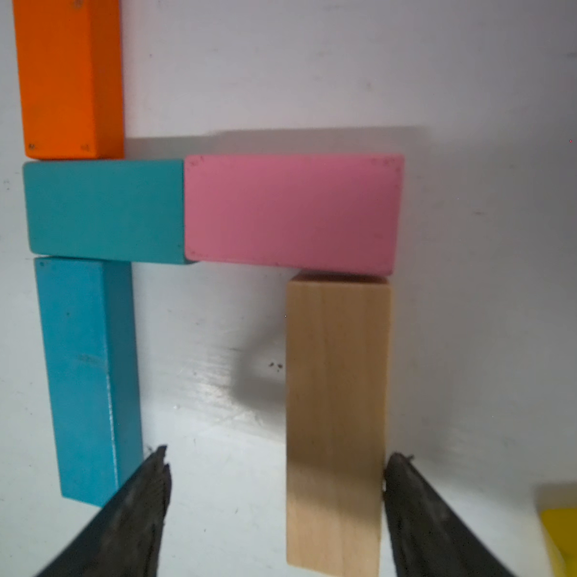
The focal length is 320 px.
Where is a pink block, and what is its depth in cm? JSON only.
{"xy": [294, 212], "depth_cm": 8.8}
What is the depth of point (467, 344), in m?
0.098
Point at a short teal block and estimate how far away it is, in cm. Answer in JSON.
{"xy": [106, 209], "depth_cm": 10.1}
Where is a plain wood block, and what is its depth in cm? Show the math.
Location: (337, 399)
Edge pixels: (286, 424), (386, 426)
Size in pixels = sqrt((386 - 286)^2 + (426 - 424)^2) = 100 px
Actual size ≈ 2.8 cm
Depth = focal length * actual size / size in pixels = 320 * 2.8 / 100 = 9.0 cm
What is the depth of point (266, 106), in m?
0.097
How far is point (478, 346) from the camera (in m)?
0.097
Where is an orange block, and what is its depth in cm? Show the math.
Location: (70, 74)
Edge pixels: (19, 81), (122, 77)
Size in pixels = sqrt((122 - 19)^2 + (81 - 77)^2) = 103 px
Actual size ≈ 3.2 cm
Depth = focal length * actual size / size in pixels = 320 * 3.2 / 103 = 9.9 cm
